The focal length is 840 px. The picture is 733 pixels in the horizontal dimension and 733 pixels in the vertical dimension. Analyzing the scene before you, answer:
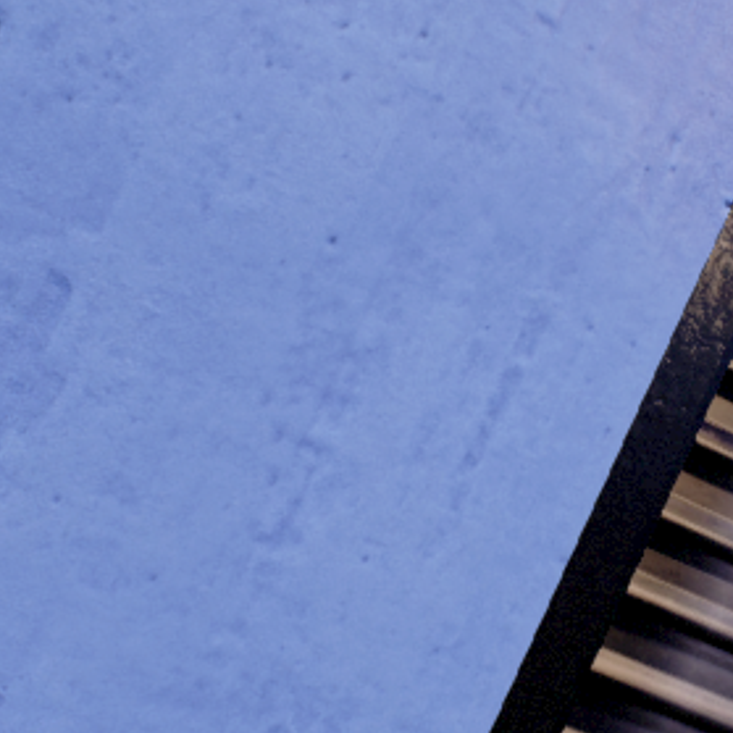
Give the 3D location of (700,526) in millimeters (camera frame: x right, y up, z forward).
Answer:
(558, -264, 1348)

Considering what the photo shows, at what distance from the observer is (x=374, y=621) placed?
1.01m

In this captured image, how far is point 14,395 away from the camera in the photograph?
0.97 metres

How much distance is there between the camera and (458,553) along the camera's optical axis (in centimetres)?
100

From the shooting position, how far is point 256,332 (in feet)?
3.18

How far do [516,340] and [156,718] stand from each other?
571mm

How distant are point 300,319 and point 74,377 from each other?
0.79 ft

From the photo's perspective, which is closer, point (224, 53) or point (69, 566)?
point (224, 53)

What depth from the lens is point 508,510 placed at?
100 cm

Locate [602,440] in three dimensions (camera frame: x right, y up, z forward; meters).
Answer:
(0.29, -0.09, 0.99)

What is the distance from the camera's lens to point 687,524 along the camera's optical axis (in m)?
1.35

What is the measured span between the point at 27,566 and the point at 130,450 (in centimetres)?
16

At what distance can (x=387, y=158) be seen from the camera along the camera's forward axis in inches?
37.4

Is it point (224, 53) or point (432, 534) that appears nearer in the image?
point (224, 53)

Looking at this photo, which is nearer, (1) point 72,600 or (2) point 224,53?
(2) point 224,53

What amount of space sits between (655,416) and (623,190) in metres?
0.28

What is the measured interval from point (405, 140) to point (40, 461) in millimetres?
520

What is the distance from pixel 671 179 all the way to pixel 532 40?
236mm

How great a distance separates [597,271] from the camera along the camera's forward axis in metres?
0.97

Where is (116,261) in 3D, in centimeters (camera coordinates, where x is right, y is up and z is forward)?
(-26, 12, 96)

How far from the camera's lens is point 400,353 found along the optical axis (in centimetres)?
97
